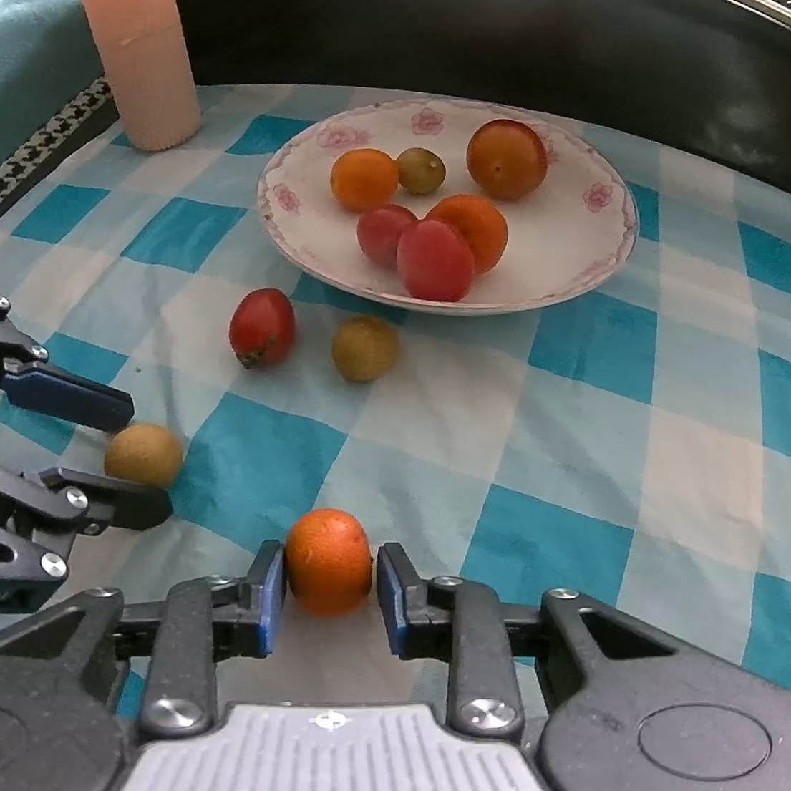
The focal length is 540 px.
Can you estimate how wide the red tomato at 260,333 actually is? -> That'd be about 2.6 cm.
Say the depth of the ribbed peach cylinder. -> About 23.3 cm.
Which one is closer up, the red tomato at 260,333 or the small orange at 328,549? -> It's the small orange.
